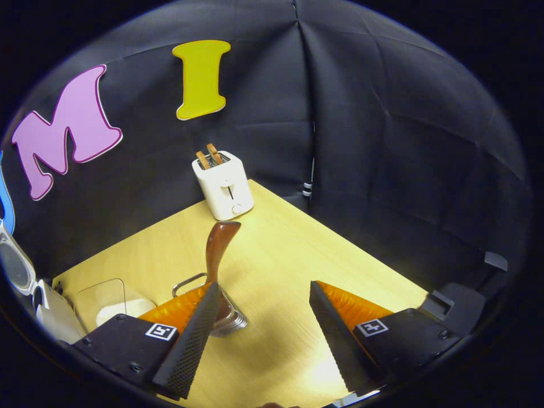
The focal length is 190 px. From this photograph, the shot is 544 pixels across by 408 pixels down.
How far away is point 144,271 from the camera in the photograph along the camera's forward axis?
36.4 centimetres

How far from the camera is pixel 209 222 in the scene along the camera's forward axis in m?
0.51

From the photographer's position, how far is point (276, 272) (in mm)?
341

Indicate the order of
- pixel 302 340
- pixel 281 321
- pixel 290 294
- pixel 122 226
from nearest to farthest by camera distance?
pixel 302 340, pixel 281 321, pixel 290 294, pixel 122 226

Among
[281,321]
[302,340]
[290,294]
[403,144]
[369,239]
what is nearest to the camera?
[302,340]

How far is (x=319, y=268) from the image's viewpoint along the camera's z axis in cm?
33.5

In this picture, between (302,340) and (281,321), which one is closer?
(302,340)

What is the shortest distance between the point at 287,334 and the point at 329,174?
57.1 centimetres

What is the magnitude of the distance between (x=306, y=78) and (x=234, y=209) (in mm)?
570

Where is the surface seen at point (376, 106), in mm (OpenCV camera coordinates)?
(315, -326, 398)

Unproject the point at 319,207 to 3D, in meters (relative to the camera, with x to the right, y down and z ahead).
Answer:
(0.196, 0.016, 0.733)

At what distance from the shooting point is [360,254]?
1.136ft

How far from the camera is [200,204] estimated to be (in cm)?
60.1

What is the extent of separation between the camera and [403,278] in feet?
0.88

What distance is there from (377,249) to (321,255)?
40.3 cm

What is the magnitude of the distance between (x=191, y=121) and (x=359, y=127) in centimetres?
50.8

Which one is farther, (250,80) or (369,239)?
(369,239)

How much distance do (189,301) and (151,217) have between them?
0.55m

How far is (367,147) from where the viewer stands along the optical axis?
48.8 cm

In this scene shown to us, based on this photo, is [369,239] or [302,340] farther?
[369,239]

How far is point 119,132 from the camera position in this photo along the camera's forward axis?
0.974 feet

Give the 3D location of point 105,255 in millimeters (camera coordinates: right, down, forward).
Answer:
(-578, 200, 409)

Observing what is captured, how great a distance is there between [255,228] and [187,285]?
232 mm
